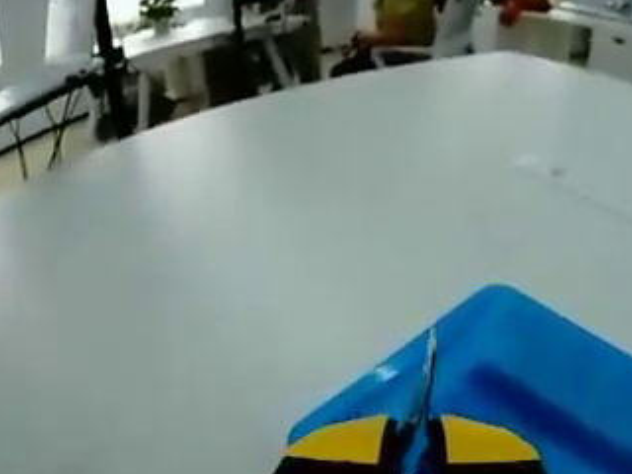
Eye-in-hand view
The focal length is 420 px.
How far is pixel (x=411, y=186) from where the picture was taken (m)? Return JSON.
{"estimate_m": 0.365}
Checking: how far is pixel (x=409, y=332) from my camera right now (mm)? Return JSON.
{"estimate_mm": 230}
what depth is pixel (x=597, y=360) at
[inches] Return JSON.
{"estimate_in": 5.5}
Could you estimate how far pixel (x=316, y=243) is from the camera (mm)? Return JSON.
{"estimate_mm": 310}
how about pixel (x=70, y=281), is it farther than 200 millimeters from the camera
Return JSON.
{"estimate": true}
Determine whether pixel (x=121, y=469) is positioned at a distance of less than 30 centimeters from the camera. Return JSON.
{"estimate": true}
